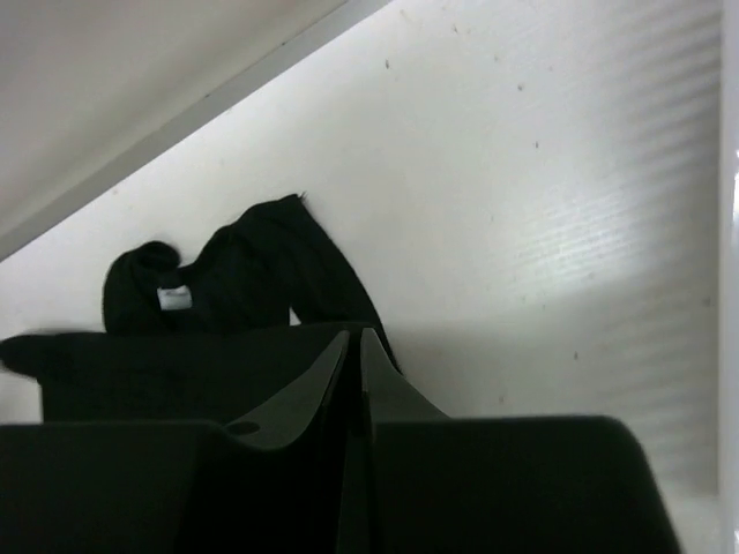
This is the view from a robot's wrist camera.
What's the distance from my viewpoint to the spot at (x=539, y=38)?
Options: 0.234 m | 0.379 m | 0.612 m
0.234 m
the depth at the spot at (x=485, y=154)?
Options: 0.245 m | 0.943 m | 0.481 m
0.245 m
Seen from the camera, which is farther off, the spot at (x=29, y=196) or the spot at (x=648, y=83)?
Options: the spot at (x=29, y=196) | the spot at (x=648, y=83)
the spot at (x=29, y=196)
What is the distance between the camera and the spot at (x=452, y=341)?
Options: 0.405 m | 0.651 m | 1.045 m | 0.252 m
0.252 m
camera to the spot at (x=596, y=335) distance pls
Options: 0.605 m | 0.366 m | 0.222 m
0.222 m
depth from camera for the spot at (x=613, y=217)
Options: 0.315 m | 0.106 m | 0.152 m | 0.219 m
0.219 m
